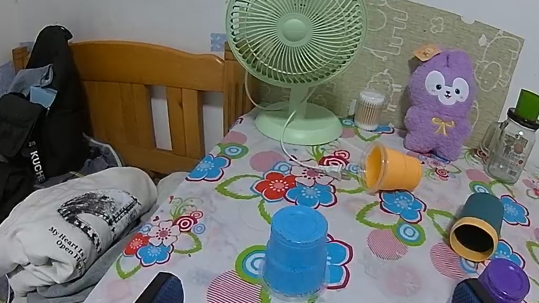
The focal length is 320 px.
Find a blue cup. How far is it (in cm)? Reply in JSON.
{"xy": [295, 253], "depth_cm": 29.3}
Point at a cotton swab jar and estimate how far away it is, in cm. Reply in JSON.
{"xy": [369, 109], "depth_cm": 66.6}
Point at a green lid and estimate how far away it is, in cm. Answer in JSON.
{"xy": [530, 105], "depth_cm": 50.2}
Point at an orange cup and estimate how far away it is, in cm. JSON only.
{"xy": [392, 168], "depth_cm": 46.3}
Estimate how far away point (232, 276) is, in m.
0.336
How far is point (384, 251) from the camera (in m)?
0.396
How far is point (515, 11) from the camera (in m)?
0.524
